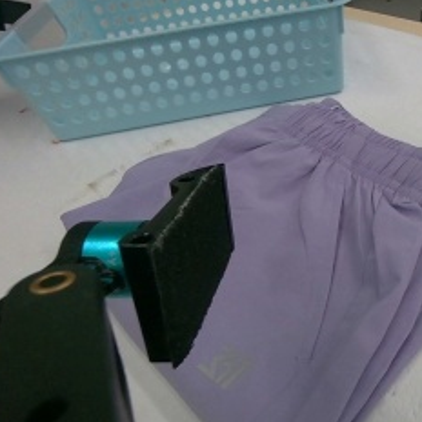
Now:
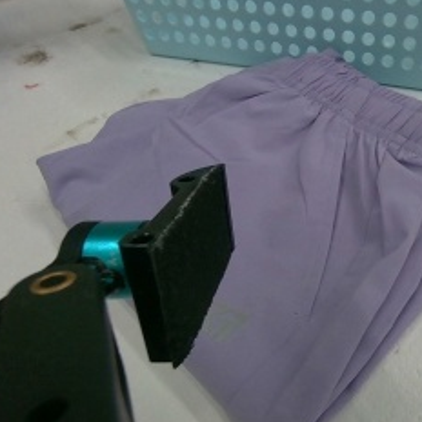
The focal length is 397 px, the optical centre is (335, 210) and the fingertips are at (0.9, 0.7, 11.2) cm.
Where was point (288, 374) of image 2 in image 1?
[289, 418]
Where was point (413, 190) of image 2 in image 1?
[406, 234]
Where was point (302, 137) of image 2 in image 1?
[303, 184]
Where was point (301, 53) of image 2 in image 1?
[303, 101]
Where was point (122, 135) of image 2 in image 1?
[138, 188]
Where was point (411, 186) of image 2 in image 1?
[404, 231]
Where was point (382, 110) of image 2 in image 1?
[378, 156]
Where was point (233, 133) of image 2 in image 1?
[239, 183]
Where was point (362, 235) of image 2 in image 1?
[359, 280]
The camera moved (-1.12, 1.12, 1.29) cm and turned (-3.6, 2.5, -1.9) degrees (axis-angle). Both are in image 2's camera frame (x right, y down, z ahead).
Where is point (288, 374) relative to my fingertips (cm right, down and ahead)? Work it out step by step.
In image 1: (289, 418)
Lens distortion: small
With the camera's turn undone = (289, 418) rotated by (3.6, -2.5, 1.9) degrees = (267, 387)
Disparity in x = 267 − 288 = -21 px
Pixels from centre = 267 − 335 = -68 px
Depth = (focal length × move right − pixels from centre × move ahead) / disparity = (397 × (-1.12) − (-68) × 1.29) / (-21) = (-444.64 − (-87.72)) / (-21) = -356.92 / (-21) = 17.0 cm
Right of the camera = (x − centre x) × depth / focal length = (288 − 335) × 17.0 / 397 = -2.0 cm
Down from the camera = (y − centre y) × depth / focal length = (374 − 210) × 17.0 / 397 = 7.0 cm
Offset = (right, down, depth) − fingertips = (-2.0, 7.0, 17.0) − (0.9, 0.7, 11.2) = (-2.9, 6.3, 5.8) cm
Would closing now pinch that exact spot? no
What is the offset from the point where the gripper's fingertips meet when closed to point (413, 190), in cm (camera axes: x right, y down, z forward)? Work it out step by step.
In image 1: (406, 234)
Lens distortion: small
With the camera's turn undone = (406, 234) rotated by (3.6, -2.5, 1.9) degrees = (388, 211)
Disparity in x = 388 − 413 = -25 px
Pixels from centre = 388 − 335 = 53 px
Depth = (focal length × move right − pixels from centre × move ahead) / disparity = (397 × (-1.12) − 53 × 1.29) / (-25) = (-444.64 − 68.37) / (-25) = -513.01 / (-25) = 20.5 cm
Right of the camera = (x − centre x) × depth / focal length = (413 − 335) × 20.5 / 397 = 4.0 cm
Down from the camera = (y − centre y) × depth / focal length = (190 − 210) × 20.5 / 397 = -1.0 cm
Offset = (right, down, depth) − fingertips = (4.0, -1.0, 20.5) − (0.9, 0.7, 11.2) = (3.1, -1.7, 9.3) cm
Would closing now pinch that exact spot? no
